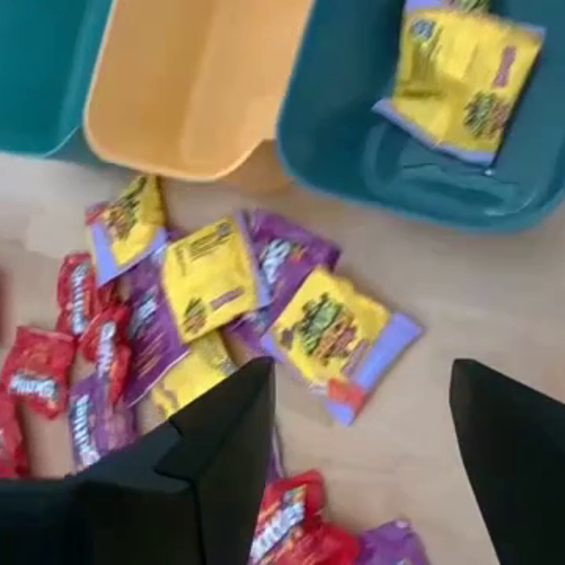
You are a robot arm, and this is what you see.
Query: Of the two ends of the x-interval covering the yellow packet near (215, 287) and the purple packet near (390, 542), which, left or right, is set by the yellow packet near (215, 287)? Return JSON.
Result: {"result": "left"}
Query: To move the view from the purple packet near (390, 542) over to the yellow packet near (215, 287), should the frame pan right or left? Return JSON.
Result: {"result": "left"}
